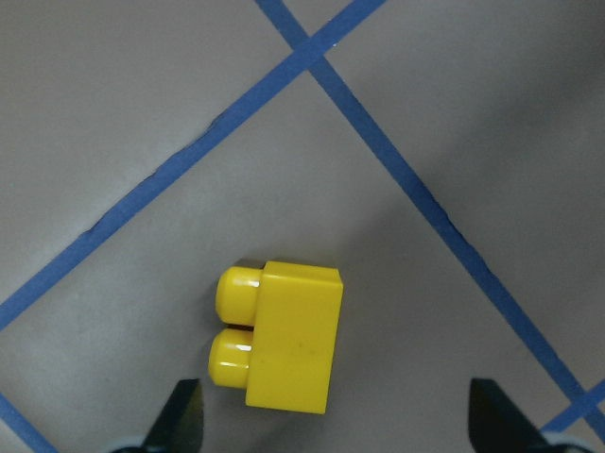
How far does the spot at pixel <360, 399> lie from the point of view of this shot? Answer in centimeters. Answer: 23.5 centimeters
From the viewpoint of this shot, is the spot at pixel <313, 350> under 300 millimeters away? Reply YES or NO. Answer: YES
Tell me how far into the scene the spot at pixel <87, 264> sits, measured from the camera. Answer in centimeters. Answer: 22.2 centimeters
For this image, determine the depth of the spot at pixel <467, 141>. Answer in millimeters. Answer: 218 millimeters
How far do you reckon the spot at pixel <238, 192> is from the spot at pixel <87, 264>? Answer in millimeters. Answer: 85 millimeters
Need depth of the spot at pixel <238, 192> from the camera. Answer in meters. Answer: 0.219 meters
